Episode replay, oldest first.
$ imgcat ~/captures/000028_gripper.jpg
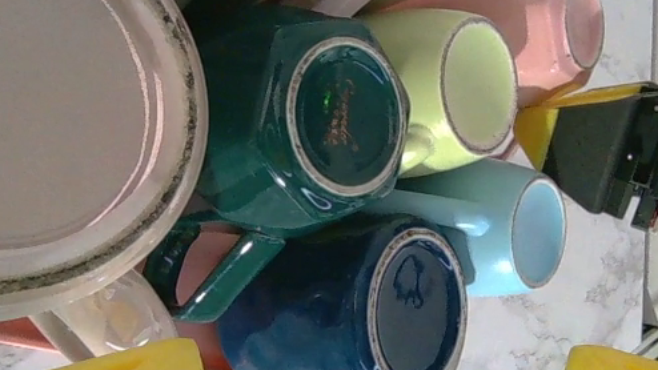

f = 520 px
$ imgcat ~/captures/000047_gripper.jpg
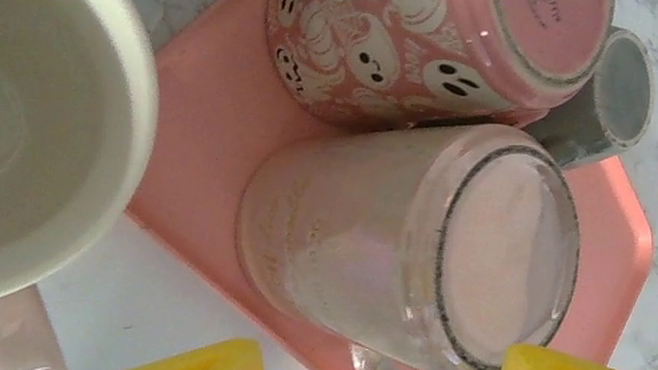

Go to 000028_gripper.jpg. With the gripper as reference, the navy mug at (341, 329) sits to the left.
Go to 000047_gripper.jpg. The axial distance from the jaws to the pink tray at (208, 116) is 0.138 metres.
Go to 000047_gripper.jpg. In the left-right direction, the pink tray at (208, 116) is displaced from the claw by 0.075 metres left.
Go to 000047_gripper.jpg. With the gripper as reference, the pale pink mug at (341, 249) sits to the left.
